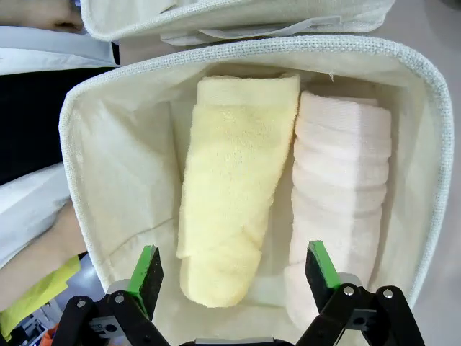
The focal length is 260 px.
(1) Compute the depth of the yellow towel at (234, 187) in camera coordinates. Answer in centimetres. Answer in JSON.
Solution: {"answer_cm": 19.6}
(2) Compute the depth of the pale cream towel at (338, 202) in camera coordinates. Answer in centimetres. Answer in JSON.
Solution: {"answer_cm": 17.8}
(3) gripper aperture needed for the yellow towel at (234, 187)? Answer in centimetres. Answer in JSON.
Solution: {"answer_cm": 7.4}
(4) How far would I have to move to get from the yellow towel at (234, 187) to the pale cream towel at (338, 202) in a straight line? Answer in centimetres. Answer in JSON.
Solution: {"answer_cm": 7.9}
